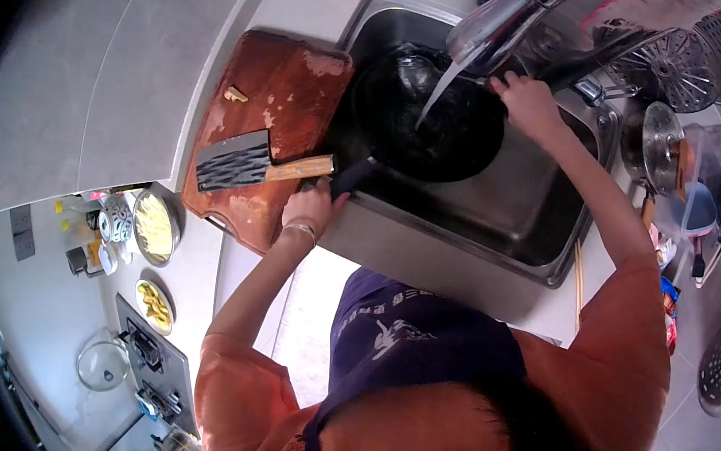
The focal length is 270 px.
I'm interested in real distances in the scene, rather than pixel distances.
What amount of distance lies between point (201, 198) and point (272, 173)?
0.638ft

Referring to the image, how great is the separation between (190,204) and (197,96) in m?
0.23

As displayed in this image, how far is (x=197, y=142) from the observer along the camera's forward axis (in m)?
0.48

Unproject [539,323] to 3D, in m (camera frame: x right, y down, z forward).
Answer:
(0.363, 0.206, 0.445)

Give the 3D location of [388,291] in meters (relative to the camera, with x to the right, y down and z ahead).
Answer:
(0.052, 0.127, 0.510)

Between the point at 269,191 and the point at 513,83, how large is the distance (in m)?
0.43

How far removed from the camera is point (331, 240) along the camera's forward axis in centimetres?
49.3

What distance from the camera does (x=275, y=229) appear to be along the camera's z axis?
0.49m

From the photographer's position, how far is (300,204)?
1.343 ft

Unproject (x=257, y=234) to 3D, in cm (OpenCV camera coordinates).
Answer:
(-19.5, 1.8, 49.2)

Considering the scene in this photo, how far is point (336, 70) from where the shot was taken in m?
0.41

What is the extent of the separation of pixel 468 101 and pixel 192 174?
0.66 m

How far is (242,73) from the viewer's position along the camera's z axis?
1.435 ft

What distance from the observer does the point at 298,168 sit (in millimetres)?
431

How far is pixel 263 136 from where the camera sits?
1.466 ft

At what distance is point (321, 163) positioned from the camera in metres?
0.42
